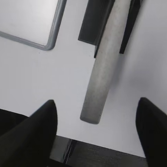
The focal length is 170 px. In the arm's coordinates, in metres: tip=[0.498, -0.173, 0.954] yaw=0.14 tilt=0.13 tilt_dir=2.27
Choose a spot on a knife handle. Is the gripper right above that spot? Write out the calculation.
Knife handle: pixel (104, 66)
Going straight down, the gripper lands at: (99, 97)
Offset right in the picture ≈ 0.004 m
Offset up in the picture ≈ 0.026 m
Picture right, in the arm's axes = (cos(yaw), sin(yaw)) = (cos(0.14), sin(0.14)) = (0.990, 0.140)
Picture up, in the arm's axes = (-sin(yaw), cos(yaw)) = (-0.140, 0.990)
Move = offset right × picture right + offset up × picture up = 0.004 × (0.990, 0.140) + 0.026 × (-0.140, 0.990) = (0.000, 0.026) m
New position = tip + move = (0.498, -0.173) + (0.000, 0.026) = (0.498, -0.147) m
Distance to move = √(0.000² + 0.026²) = 0.026 m
Lined up (within 0.02 m)? 0.026 ≥ 0.02, so no
